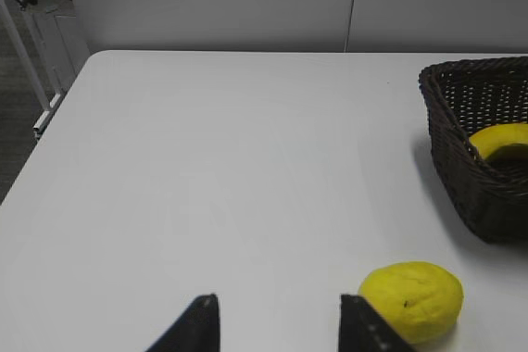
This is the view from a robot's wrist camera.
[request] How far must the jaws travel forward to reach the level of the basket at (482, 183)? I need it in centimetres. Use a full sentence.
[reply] The forward offset of the basket at (482, 183) from the gripper's fingertips along the gripper's axis is 27.5 centimetres.
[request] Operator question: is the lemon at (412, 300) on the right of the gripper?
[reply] Yes
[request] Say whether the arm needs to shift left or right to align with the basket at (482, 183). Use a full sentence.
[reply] For alignment with the basket at (482, 183), the direction of travel is right.
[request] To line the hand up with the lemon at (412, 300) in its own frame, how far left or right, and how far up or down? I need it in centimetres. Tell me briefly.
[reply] It's 10.8 centimetres right and 12.1 centimetres down.
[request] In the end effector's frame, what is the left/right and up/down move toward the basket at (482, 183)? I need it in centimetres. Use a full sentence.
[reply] It's 17.7 centimetres right and 4.6 centimetres down in the gripper's frame.
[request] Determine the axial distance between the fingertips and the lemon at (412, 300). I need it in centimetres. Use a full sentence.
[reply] In the pointing direction, the distance still to close between the jaws and the lemon at (412, 300) is 21.0 centimetres.
